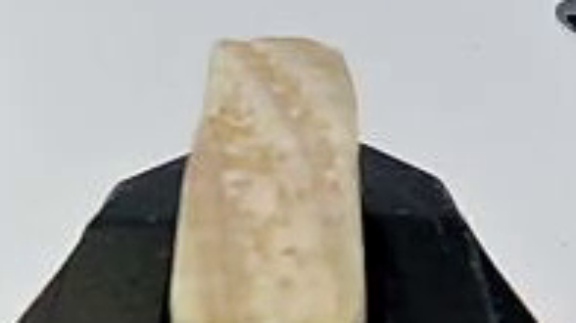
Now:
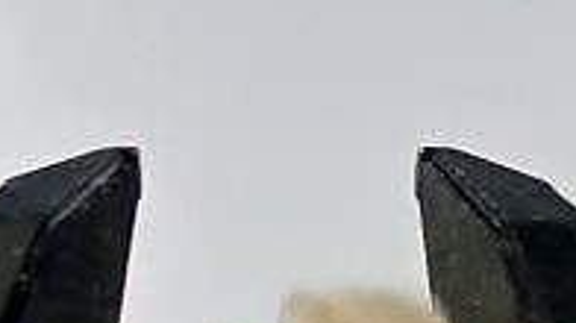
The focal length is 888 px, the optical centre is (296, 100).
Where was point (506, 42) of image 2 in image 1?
[454, 84]
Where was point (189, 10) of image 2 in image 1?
[168, 14]
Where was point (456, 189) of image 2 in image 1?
moved
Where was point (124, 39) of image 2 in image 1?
[105, 34]
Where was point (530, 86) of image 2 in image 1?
[469, 127]
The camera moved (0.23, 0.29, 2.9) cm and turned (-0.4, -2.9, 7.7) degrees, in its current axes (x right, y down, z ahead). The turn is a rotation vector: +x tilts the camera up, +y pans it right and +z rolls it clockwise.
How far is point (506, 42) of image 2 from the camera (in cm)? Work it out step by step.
Match in image 1: (454, 84)
Lens distortion: small
Corrected for the turn = (454, 84) rotated by (0.4, 2.9, -7.7) degrees = (497, 53)
Parallax in y = 53 - 42 = 11 px
Pixels from centre = 53 - 100 = -47 px
Depth = (focal length · move down - pixels from centre · move ahead) / parallax = (888 · 0.29 - (-47) · 2.9) / 11 = (257.52 - (-136.3)) / 11 = 393.82 / 11 = 35.8 cm
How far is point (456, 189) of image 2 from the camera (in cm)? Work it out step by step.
Match in image 1: it moved, so can't triangulate
Depth by eye ≈ 8.2 cm
